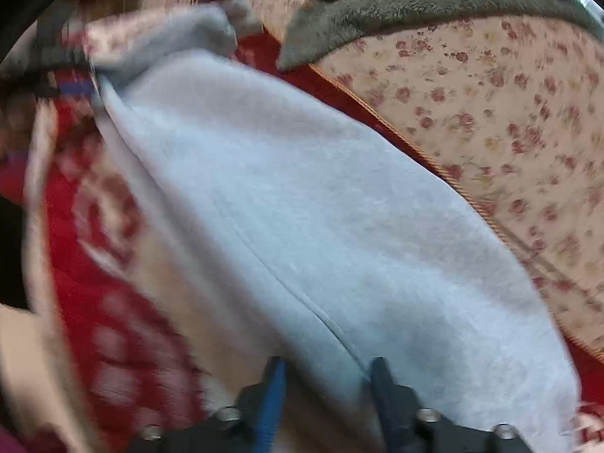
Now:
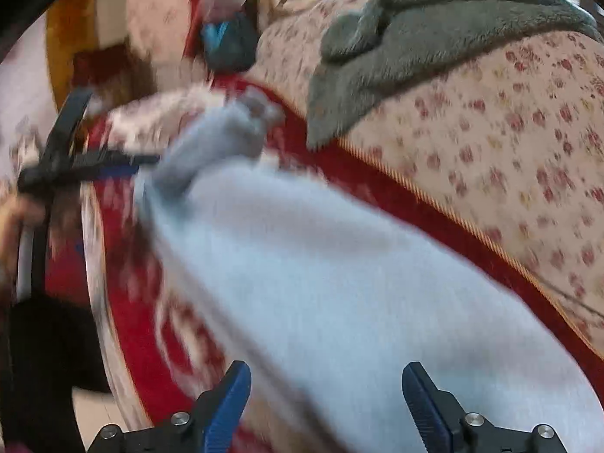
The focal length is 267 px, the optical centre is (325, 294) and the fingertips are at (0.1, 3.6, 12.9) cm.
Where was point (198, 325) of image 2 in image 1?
[124, 196]
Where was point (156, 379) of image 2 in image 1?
[69, 258]
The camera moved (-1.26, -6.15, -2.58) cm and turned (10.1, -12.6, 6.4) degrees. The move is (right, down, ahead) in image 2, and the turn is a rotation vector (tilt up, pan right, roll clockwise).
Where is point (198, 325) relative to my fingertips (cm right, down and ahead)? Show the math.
In image 1: (124, 196)
Lens distortion: too large to triangulate
Depth ~ 23.4 cm
Right of the camera ~ -12.2 cm
Down from the camera ~ 3.0 cm
From the fingertips = (right, down, depth) - fingertips = (-12.2, 3.0, 23.4) - (0.1, 3.6, 12.9) = (-12.3, -0.6, 10.5) cm
Between the fingers? no
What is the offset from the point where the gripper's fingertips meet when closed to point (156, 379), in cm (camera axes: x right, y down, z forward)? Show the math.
In image 1: (69, 258)
Lens distortion: too large to triangulate
Depth ~ 20.4 cm
Right of the camera ~ -15.8 cm
Down from the camera ~ 8.0 cm
From the fingertips = (right, down, depth) - fingertips = (-15.8, 8.0, 20.4) - (0.1, 3.6, 12.9) = (-15.9, 4.4, 7.5) cm
Between the fingers? no
